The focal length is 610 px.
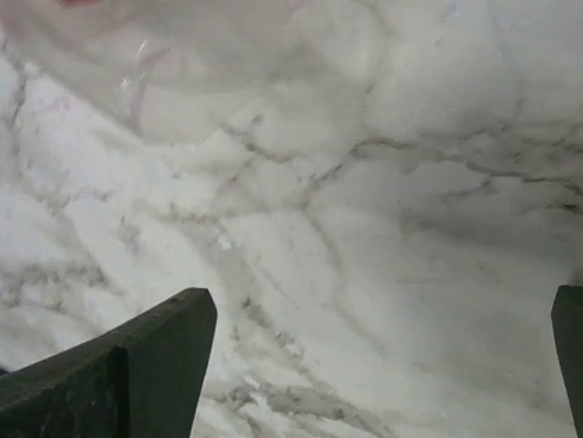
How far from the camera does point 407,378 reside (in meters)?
0.193

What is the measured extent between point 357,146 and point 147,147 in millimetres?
85

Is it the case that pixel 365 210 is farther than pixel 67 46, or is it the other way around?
pixel 67 46

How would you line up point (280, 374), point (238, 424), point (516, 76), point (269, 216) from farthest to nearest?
1. point (238, 424)
2. point (280, 374)
3. point (269, 216)
4. point (516, 76)

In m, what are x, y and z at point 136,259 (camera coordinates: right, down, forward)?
(-0.060, 0.016, 0.257)

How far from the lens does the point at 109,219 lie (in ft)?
0.832

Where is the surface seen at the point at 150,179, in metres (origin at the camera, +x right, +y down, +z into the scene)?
(-0.048, -0.014, 0.224)

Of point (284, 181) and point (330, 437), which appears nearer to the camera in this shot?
point (284, 181)

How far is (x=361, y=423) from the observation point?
0.724 ft

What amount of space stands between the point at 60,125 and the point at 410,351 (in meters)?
0.151

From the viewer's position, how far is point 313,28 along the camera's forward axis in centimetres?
15.1

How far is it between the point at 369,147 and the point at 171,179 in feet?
0.277

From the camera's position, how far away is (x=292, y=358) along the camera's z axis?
226 mm

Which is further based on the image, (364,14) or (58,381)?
(364,14)

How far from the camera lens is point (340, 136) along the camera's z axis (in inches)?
6.38

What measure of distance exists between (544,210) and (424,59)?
0.045 meters

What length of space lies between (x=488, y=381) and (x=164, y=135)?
128mm

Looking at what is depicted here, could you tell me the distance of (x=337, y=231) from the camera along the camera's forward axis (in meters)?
0.180

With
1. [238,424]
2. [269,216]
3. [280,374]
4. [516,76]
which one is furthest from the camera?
[238,424]

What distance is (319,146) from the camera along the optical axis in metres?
0.169

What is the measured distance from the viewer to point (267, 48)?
16.3 centimetres

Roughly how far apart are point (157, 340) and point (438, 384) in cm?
10.0

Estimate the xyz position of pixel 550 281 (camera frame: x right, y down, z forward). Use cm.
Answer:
(6.4, 1.6, 14.3)
